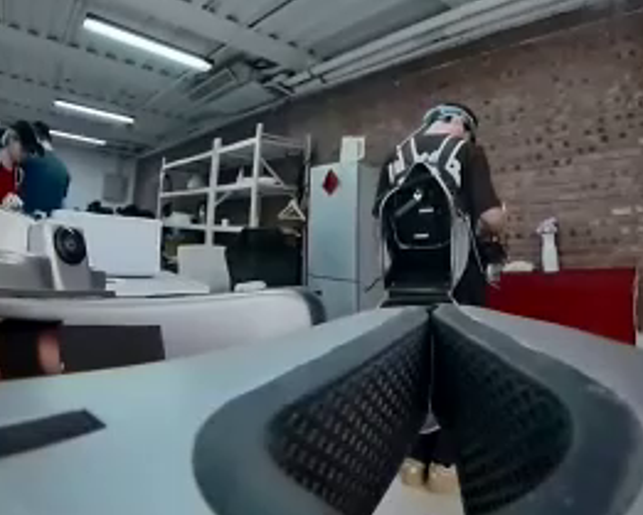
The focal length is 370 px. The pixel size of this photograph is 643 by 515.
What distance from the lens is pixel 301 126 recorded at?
412.2 centimetres

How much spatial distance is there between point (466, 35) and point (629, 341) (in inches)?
95.23

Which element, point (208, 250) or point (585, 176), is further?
point (208, 250)

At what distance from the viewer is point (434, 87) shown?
9.016 feet

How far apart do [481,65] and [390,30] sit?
1.092 m

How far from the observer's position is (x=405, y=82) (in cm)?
298.0

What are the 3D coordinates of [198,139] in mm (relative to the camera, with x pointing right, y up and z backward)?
(-2019, 1747, -5839)

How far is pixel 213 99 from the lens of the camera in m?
4.339

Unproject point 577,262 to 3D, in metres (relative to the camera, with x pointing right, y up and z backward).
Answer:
(1.579, -0.140, -2.059)

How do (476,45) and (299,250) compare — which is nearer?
(476,45)

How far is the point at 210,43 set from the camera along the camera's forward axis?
3571 mm

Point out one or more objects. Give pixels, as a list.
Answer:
- backpack (427,193)

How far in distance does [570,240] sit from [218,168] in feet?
12.703

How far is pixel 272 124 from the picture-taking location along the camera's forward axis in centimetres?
459.0

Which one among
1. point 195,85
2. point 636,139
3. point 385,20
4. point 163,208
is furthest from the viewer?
point 163,208

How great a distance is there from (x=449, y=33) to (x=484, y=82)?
485mm

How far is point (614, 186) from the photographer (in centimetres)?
180.7

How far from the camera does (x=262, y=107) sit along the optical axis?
15.418ft
